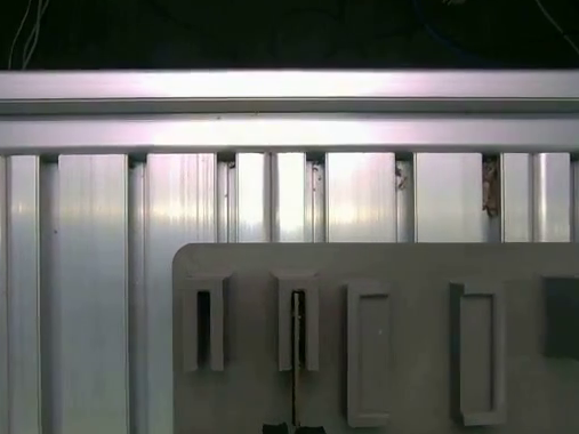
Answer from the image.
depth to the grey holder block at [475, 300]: 0.19 meters.
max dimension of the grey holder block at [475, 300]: 0.06 meters.
